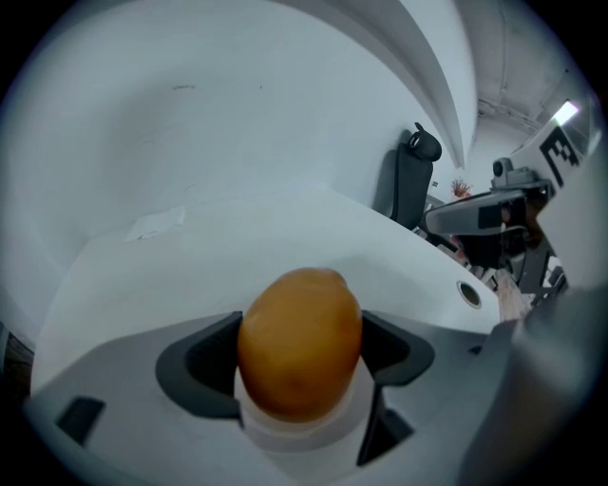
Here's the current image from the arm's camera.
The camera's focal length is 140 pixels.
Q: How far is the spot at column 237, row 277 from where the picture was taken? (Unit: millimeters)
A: 168 mm
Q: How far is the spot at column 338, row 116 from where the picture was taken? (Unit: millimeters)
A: 372 mm
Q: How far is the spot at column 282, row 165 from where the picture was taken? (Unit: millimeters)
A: 385 mm
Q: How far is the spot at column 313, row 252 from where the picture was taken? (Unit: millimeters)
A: 224 mm
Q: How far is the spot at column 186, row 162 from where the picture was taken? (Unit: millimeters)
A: 247 mm
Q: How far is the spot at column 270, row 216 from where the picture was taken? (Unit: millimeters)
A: 295 mm
